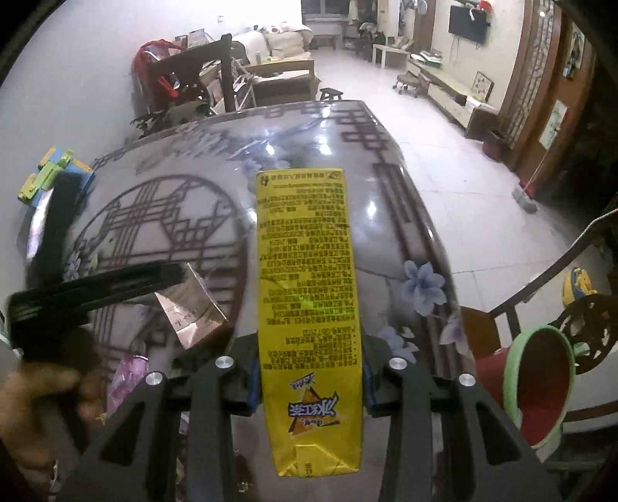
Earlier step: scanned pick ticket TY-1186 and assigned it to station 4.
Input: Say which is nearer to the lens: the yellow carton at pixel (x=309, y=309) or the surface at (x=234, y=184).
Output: The yellow carton at pixel (x=309, y=309).
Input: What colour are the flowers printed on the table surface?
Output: Pale bluish purple
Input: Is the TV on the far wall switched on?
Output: No, its screen is dark.
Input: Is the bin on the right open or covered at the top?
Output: Open, no lid
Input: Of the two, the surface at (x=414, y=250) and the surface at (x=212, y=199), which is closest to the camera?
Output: The surface at (x=414, y=250).
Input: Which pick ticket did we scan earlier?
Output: The pick ticket scanned was TY-1186.
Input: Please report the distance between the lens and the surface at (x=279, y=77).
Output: 1.62 m.
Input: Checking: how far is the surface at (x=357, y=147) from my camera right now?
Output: 0.36 m.
